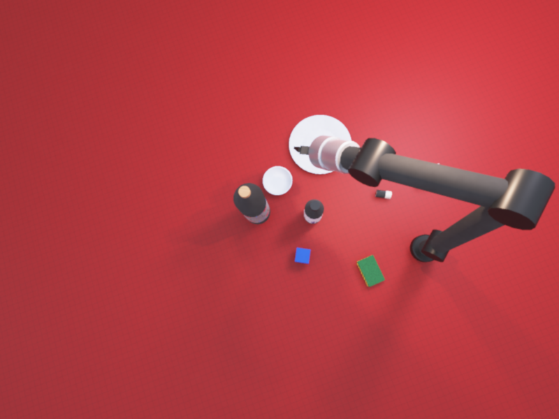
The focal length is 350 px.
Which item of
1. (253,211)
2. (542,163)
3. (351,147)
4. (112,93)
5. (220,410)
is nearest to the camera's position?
(351,147)

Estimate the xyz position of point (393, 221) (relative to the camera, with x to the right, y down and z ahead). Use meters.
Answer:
(0.390, 0.040, 1.197)

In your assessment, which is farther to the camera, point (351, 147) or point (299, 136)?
point (299, 136)

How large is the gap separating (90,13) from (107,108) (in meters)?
0.434

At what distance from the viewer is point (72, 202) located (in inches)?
50.21

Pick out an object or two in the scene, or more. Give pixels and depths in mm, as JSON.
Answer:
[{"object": "battery", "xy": [383, 194], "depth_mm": 1191}, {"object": "bottle", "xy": [314, 211], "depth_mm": 1062}, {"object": "cube", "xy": [302, 255], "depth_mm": 1147}, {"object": "bowl", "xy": [277, 180], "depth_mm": 1243}]

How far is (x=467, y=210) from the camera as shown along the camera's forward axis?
3.903ft

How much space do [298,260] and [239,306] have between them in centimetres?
25.4

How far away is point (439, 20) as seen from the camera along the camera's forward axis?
1.326 meters

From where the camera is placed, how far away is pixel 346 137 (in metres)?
1.247

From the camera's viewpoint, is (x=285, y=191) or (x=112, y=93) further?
(x=112, y=93)

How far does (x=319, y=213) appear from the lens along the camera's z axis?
1079 mm

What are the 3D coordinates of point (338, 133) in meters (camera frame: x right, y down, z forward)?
(0.213, -0.275, 1.256)

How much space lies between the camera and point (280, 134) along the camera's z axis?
1.278 m

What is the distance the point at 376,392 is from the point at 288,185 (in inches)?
28.70

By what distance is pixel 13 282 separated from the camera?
48.53 inches

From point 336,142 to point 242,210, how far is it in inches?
13.85

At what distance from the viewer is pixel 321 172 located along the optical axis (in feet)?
4.023
